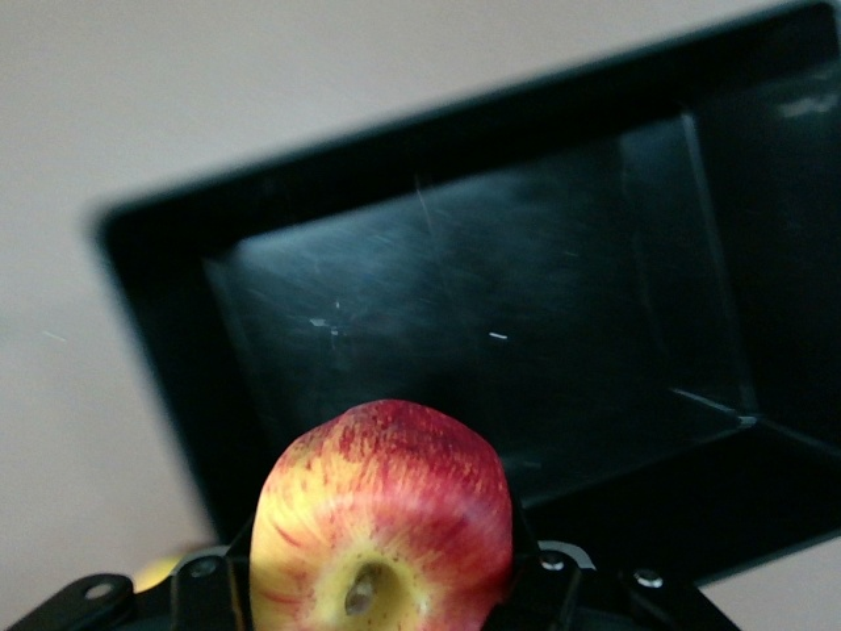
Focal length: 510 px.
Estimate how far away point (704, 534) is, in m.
0.27
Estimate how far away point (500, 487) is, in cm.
12.5
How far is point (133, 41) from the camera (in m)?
0.28
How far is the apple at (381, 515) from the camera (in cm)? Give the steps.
Real size ≈ 6.1 cm
Edges: (255, 515), (511, 515)
Apparent size = 511 − 255 = 256 px
Depth = focal length × real size / apparent size = 510 × 6.1 / 256 = 12.2 cm
